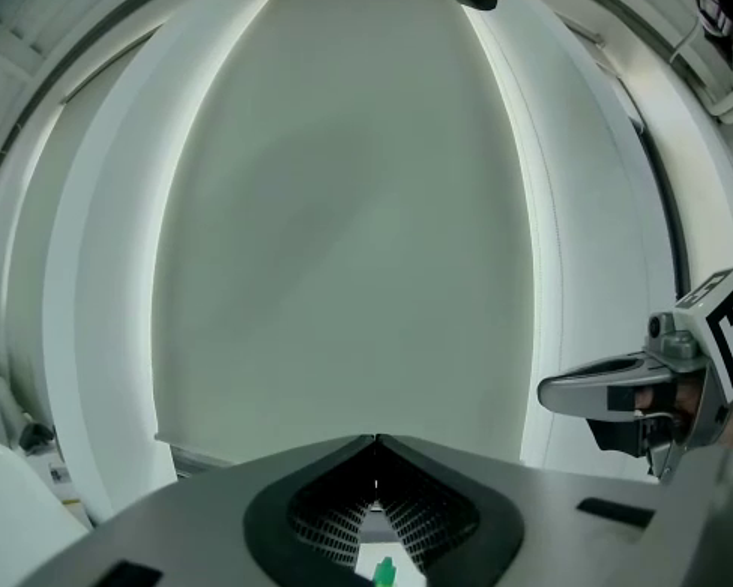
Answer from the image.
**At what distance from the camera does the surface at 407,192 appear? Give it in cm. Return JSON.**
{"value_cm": 41.5}

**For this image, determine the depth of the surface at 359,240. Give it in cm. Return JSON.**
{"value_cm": 41.0}

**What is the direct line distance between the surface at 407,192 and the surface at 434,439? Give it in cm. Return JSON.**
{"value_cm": 47.1}

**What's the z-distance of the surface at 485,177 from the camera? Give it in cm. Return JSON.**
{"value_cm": 41.0}

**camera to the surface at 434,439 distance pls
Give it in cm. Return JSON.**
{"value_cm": 36.3}

